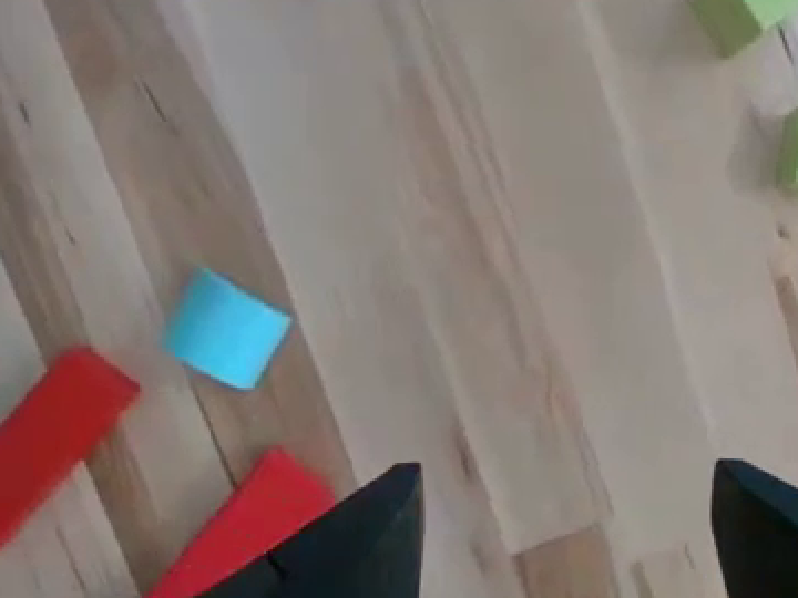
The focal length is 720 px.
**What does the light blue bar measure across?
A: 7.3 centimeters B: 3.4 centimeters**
B

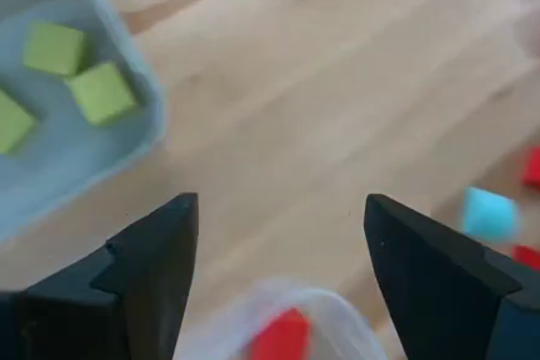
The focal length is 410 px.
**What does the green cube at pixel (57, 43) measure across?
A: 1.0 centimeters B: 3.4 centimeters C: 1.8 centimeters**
B

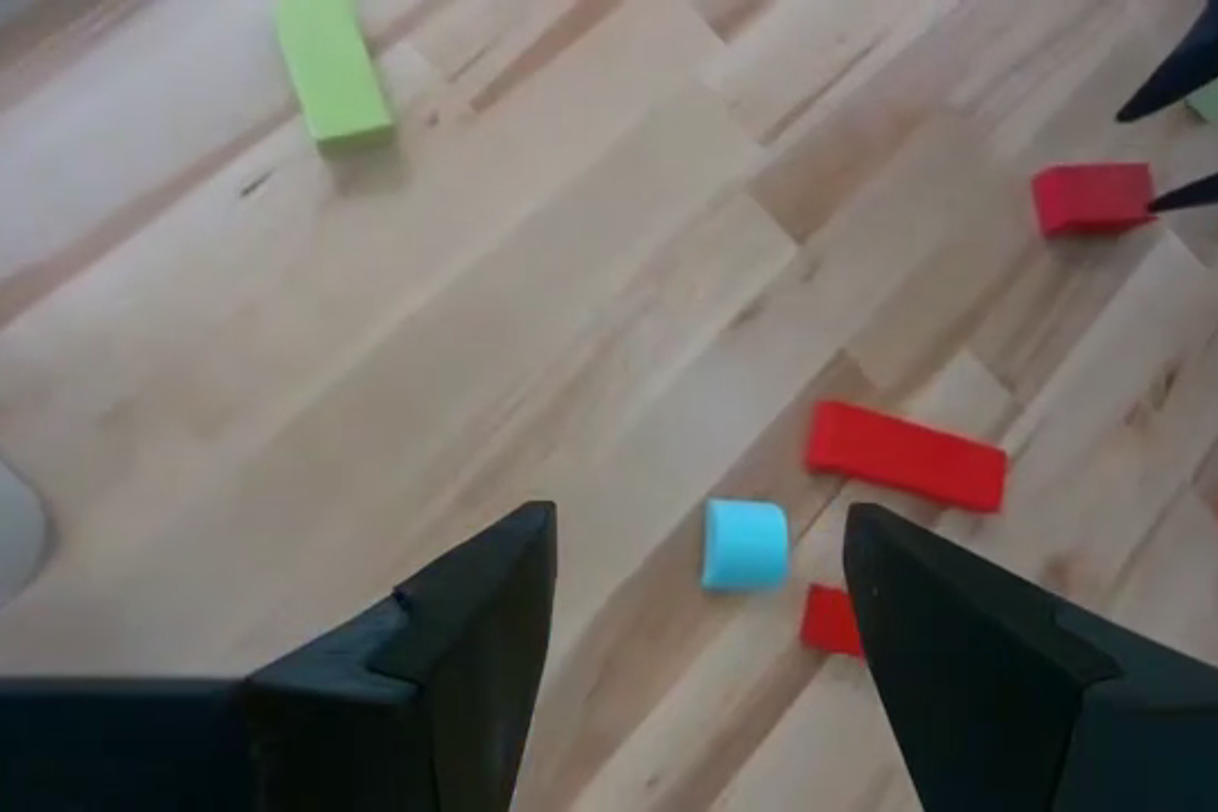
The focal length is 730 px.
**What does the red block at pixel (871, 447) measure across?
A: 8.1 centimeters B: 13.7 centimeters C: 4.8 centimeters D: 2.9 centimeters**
D

